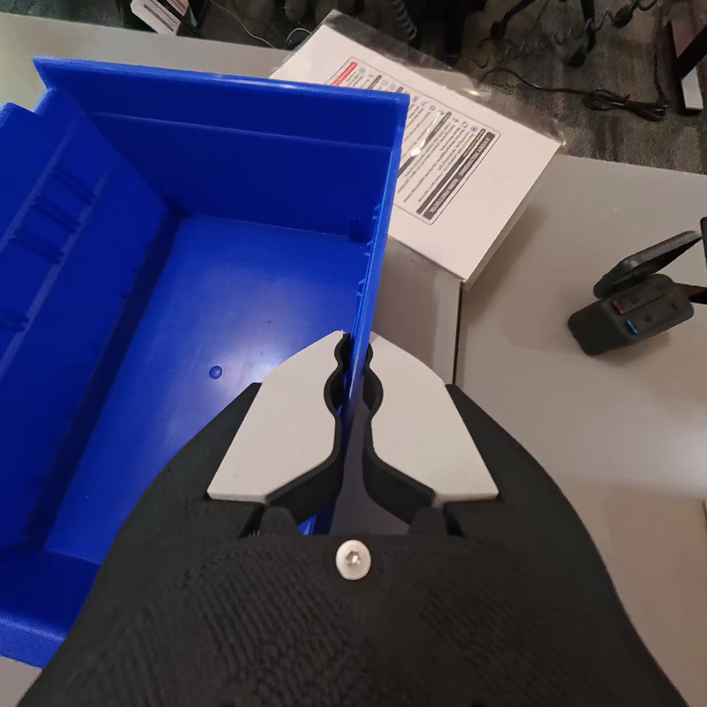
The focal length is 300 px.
Query: What's the depth of the blue box located at [379, 237] in this frame?
Result: 13.1 cm.
Query: Okay, pixel [611, 234] versus pixel [241, 284]: which one's closer to the camera?
Result: Pixel [241, 284].
Query: Let me check the distance from pixel [144, 441] to pixel [431, 467].
Result: 21.4 cm.
Query: Tell me the distance from the viewpoint to pixel [62, 580].
Result: 16.5 cm.
